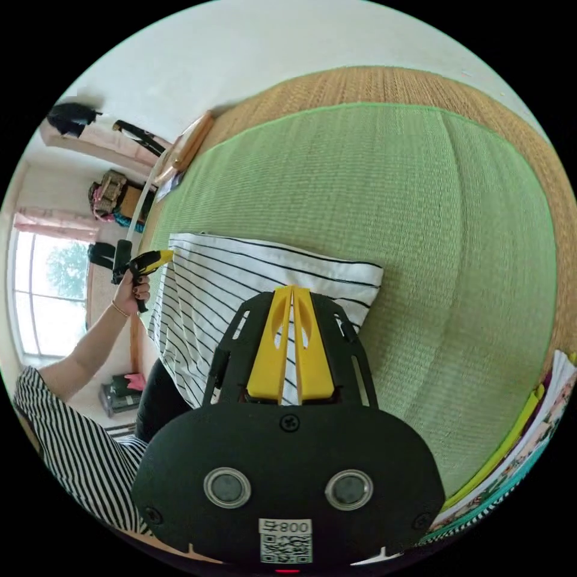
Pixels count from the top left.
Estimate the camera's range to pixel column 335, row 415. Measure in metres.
0.047 metres
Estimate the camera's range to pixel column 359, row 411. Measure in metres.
0.047 metres
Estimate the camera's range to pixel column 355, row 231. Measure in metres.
0.178 metres
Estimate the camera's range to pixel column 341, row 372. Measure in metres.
0.066 metres
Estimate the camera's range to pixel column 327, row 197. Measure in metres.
0.198 metres
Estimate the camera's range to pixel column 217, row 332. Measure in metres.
0.262 metres
